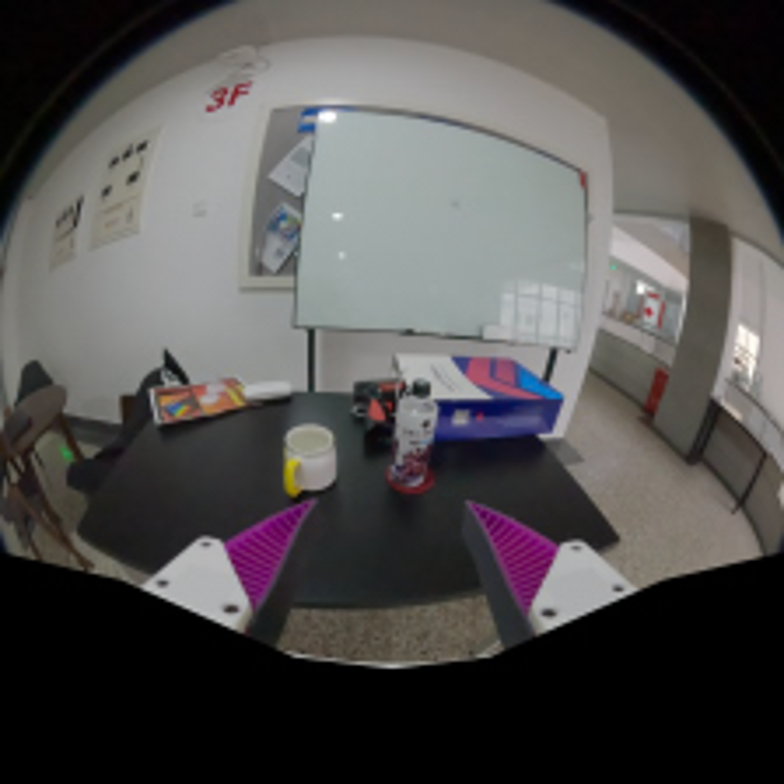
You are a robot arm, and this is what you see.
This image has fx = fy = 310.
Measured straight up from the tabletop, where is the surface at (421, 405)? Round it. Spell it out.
sixteen centimetres
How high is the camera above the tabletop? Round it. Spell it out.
thirty-eight centimetres
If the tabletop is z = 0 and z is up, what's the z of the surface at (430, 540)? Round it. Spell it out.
zero centimetres
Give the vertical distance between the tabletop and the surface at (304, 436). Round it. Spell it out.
seven centimetres
